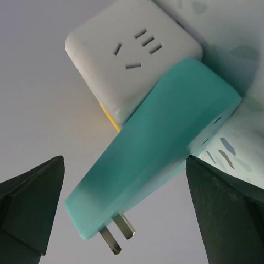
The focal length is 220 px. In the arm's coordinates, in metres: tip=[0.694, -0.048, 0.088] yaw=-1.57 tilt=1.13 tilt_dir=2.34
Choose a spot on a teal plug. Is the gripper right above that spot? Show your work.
Teal plug: at (166, 143)
Going straight down, the gripper lands at: (124, 161)
Gap right in the image ≈ -0.001 m
Gap up in the image ≈ 0.049 m
Image right, in the arm's axes = (cos(yaw), sin(yaw)) = (cos(-1.57), sin(-1.57)) = (0.001, -1.000)
Image up, in the arm's axes = (-sin(yaw), cos(yaw)) = (1.000, 0.001)
Move = gap right × image right + gap up × image up = -0.001 × (0.001, -1.000) + 0.049 × (1.000, 0.001) = (0.049, 0.001) m
New position = tip + move = (0.694, -0.048) + (0.049, 0.001) = (0.743, -0.047) m
Length of the move = √(0.049² + 0.001²) = 0.049 m
Lined up (within 0.02 m)? 0.049 ≥ 0.02, so no
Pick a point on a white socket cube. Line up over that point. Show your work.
White socket cube: at (128, 60)
Going straight down, the gripper lands at: (124, 161)
Gap right in the image ≈ -0.044 m
Gap up in the image ≈ 0.045 m
Image right, in the arm's axes = (cos(yaw), sin(yaw)) = (cos(-1.57), sin(-1.57)) = (0.001, -1.000)
Image up, in the arm's axes = (-sin(yaw), cos(yaw)) = (1.000, 0.001)
Move = gap right × image right + gap up × image up = -0.044 × (0.001, -1.000) + 0.045 × (1.000, 0.001) = (0.045, 0.044) m
New position = tip + move = (0.694, -0.048) + (0.045, 0.044) = (0.739, -0.004) m
Length of the move = √(0.045² + 0.044²) = 0.063 m
Lined up to begin with (within 0.02 m)? 0.063 ≥ 0.02, so no
